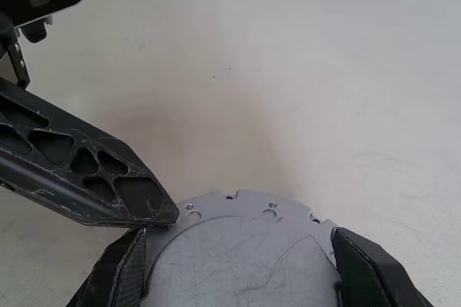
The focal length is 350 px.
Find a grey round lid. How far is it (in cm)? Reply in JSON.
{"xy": [241, 306], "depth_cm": 8.8}
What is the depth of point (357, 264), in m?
0.087
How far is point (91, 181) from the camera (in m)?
0.097
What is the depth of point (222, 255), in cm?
9.9
